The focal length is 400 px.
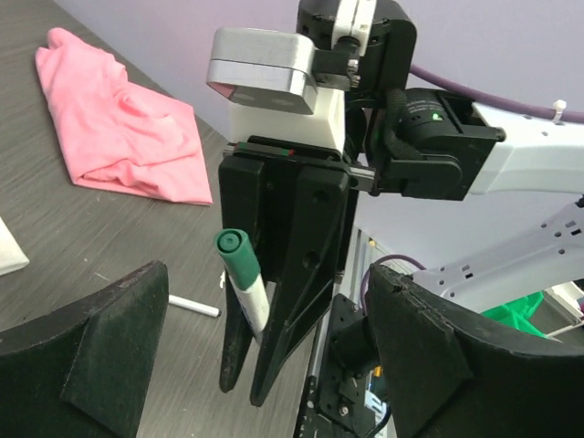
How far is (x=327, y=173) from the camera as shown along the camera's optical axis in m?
0.185

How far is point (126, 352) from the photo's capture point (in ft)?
0.339

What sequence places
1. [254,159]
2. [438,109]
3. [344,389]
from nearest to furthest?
[254,159], [438,109], [344,389]

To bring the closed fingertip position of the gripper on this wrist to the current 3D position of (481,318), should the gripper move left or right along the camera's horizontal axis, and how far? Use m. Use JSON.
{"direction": "right", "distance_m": 0.053}

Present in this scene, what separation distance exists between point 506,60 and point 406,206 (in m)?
0.287

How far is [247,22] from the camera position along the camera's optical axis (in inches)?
24.48

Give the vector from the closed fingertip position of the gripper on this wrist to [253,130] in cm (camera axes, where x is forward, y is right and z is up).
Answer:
(5.3, -1.1, 6.4)

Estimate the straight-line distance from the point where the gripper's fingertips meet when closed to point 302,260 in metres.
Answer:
0.049

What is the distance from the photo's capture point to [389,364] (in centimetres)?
12.1

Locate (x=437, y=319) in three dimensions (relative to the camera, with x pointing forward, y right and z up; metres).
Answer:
(0.090, 0.033, -0.023)

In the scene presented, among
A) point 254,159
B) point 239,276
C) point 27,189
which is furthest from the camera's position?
point 27,189

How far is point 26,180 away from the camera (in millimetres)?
410

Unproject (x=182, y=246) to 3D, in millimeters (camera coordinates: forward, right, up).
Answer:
(491, -139, -35)

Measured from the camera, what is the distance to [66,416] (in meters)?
0.073

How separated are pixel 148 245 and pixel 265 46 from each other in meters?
0.363

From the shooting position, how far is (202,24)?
2.083 feet

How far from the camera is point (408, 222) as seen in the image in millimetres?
774

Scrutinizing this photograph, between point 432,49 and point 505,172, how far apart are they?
1.251ft

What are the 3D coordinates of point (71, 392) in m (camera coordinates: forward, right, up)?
(0.075, -0.044, -0.034)

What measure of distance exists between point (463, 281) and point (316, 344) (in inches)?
8.35

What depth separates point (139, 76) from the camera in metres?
0.663

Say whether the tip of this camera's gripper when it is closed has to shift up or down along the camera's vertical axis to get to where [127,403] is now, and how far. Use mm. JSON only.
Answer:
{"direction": "down", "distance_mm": 31}

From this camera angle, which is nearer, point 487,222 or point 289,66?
point 289,66

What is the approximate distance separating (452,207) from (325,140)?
0.608 metres

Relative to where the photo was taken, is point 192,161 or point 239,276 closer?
point 239,276

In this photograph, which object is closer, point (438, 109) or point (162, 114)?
point (438, 109)

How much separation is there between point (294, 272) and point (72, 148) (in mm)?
382
